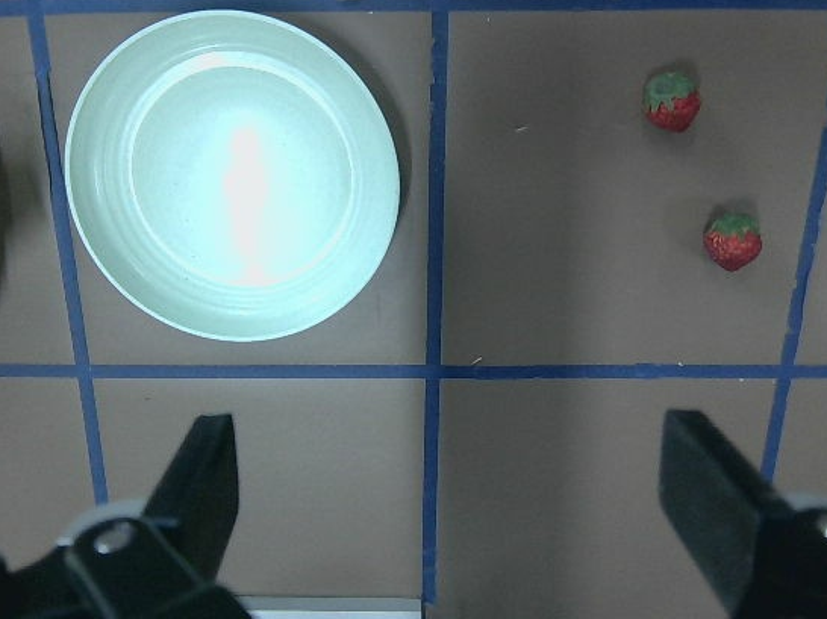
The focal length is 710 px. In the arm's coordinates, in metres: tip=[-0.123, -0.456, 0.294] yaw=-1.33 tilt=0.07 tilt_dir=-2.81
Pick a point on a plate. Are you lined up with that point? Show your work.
Plate: pixel (230, 164)
Spot straight below the gripper: (422, 185)
Offset right in the picture: about -0.118 m
Offset up in the picture: about 0.016 m
Picture right, in the arm's axes = (cos(yaw), sin(yaw)) = (cos(-1.33), sin(-1.33)) = (0.238, -0.971)
Picture up, in the arm's axes = (-sin(yaw), cos(yaw)) = (0.971, 0.238)
Move = offset right * picture right + offset up * picture up = -0.118 * (0.238, -0.971) + 0.016 * (0.971, 0.238) = (-0.013, 0.118) m
Target = tip + move = (-0.123, -0.456) + (-0.013, 0.118) = (-0.136, -0.338) m
Distance to move = sqrt((-0.013)^2 + 0.118^2) = 0.119 m
Lined up (within 0.02 m)? 0.119 >= 0.02, so no
